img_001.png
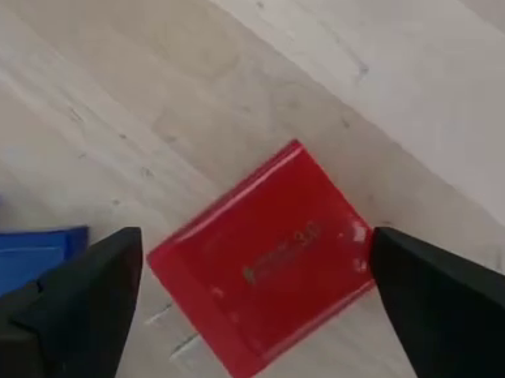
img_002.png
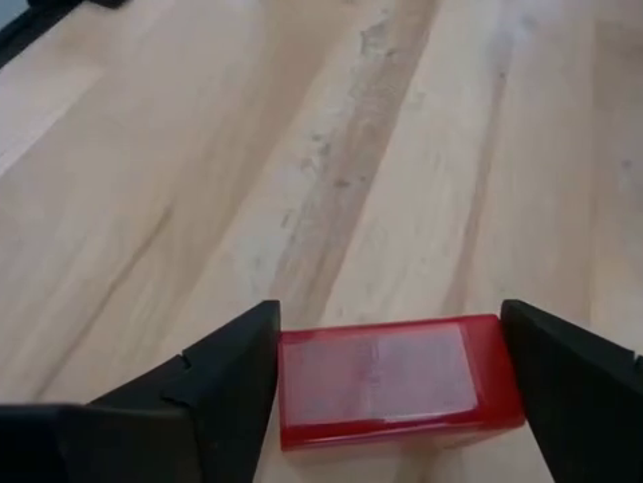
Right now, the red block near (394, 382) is 0.8 in from the gripper tips.
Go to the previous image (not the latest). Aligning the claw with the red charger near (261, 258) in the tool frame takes 0.0 in right and 0.1 in down.
